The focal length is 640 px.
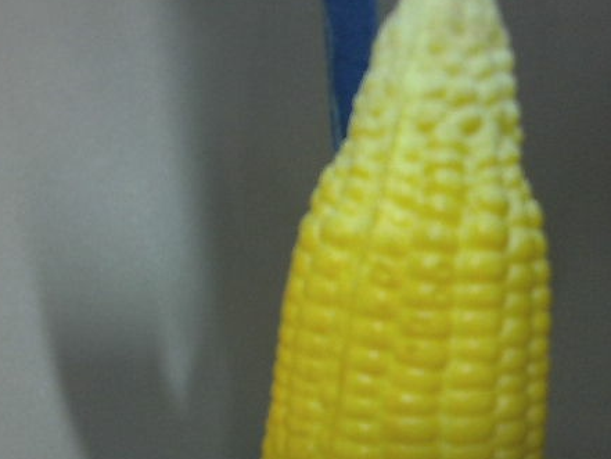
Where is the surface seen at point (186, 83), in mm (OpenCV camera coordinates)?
(-24, -29, 130)

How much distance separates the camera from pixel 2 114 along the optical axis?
0.433 feet

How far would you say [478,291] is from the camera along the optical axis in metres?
0.091

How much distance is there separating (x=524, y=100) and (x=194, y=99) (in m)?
0.066

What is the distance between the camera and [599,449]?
0.473 ft

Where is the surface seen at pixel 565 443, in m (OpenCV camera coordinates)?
(0.060, 0.049, 0.144)

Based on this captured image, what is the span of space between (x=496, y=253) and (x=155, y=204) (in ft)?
0.241

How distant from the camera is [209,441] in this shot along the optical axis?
14.6 centimetres

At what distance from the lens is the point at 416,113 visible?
0.094 meters

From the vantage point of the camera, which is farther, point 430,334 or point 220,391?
point 220,391

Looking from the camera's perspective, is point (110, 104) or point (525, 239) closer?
point (525, 239)

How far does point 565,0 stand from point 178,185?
0.084 m

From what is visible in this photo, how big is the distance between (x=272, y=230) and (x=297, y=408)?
47mm

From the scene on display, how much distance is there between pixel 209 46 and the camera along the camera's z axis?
0.128 metres

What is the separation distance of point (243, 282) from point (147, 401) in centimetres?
3.6

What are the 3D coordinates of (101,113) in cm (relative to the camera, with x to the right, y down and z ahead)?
(-4.1, -2.3, 13.1)

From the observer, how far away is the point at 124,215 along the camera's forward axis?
136mm

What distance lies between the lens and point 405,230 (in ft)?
0.300

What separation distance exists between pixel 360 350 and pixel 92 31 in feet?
0.272

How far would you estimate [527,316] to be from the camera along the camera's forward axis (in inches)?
3.70

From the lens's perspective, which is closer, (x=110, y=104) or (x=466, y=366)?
(x=466, y=366)
